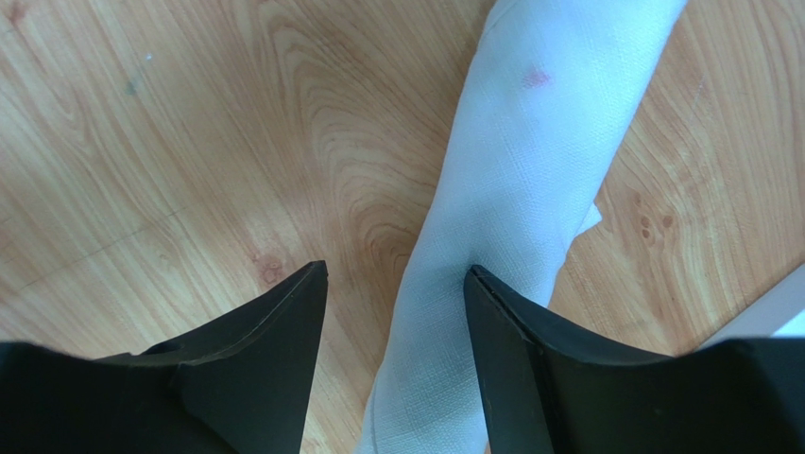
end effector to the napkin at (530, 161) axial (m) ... 0.02
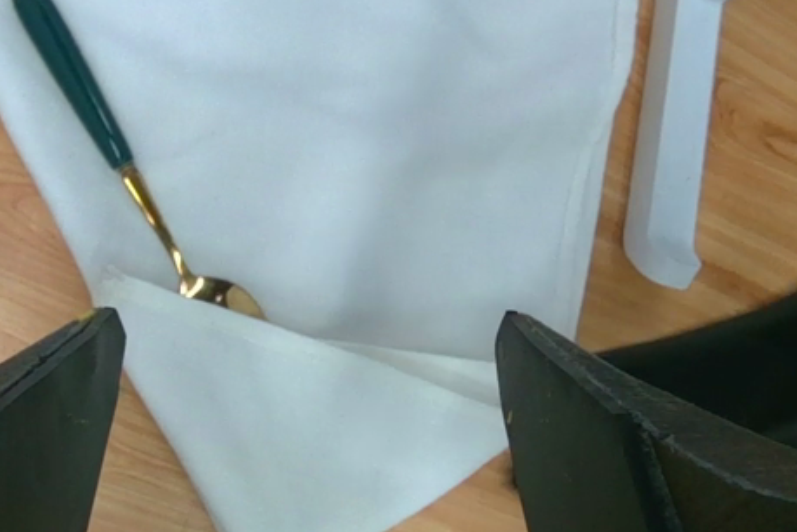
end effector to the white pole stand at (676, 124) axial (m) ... 0.21
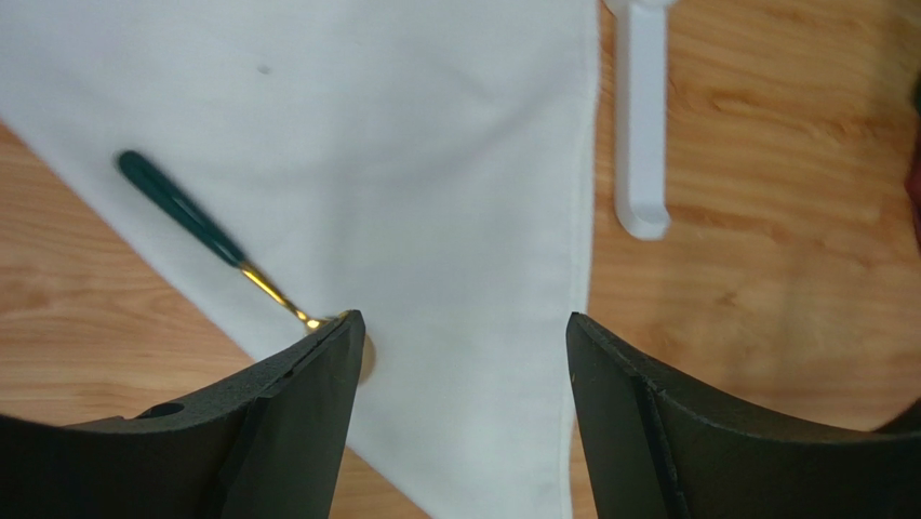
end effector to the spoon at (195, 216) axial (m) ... 0.11
